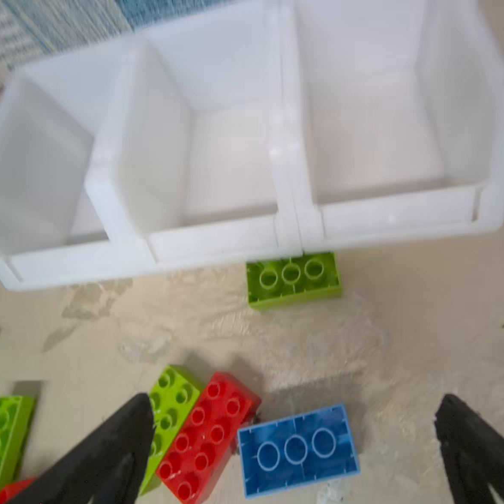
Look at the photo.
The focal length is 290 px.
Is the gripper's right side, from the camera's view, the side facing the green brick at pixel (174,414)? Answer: No
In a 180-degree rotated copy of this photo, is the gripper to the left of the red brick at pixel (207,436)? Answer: Yes
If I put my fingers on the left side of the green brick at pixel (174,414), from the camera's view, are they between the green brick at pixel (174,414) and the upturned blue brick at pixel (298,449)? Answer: No
